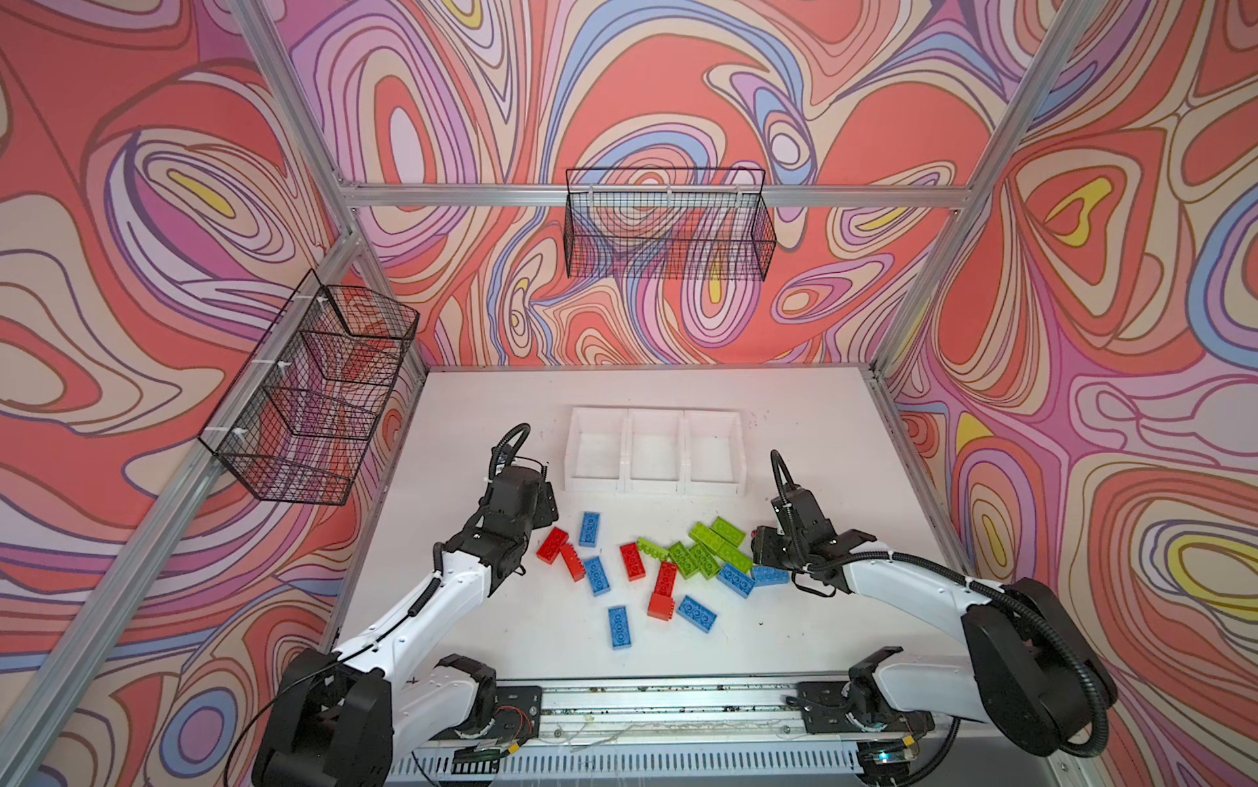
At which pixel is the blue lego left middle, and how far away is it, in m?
(599, 582), 0.861 m
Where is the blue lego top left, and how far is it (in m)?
(590, 524), 0.943 m
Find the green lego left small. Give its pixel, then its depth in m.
(660, 554), 0.896 m
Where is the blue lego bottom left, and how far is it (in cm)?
(620, 624), 81.8 cm
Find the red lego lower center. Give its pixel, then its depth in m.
(663, 598), 0.842 m
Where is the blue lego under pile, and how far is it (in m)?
(737, 581), 0.868 m
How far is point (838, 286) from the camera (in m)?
1.116
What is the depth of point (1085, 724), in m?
0.420
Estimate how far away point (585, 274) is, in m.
1.090
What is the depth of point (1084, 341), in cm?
70.8
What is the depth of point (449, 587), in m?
0.534
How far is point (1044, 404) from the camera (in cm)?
77.8
